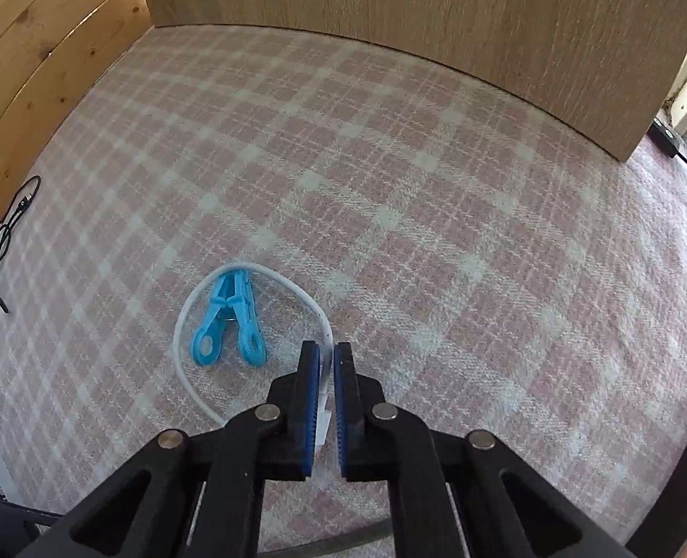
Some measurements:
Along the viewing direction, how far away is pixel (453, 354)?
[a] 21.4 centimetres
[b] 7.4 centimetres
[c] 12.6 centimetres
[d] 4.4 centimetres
c
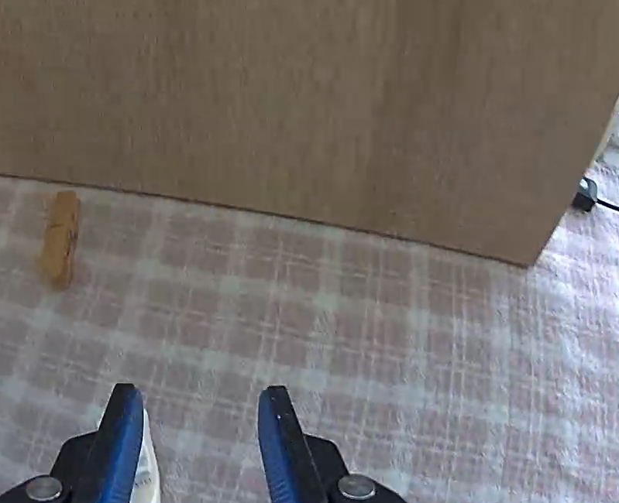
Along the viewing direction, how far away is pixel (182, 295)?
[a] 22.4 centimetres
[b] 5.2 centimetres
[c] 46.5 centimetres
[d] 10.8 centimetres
a
